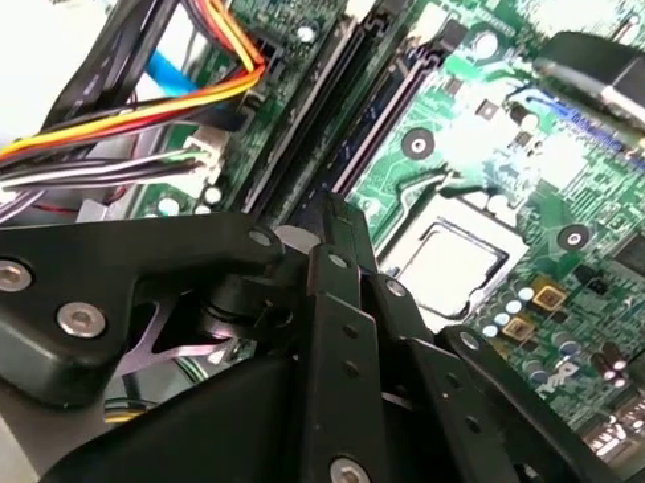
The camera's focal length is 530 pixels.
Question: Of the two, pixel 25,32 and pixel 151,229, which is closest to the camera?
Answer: Pixel 151,229

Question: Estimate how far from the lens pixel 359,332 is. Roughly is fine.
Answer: 9 centimetres

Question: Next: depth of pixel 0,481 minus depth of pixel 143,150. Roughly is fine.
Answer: -12 centimetres

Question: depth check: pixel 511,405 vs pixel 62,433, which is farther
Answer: Pixel 511,405

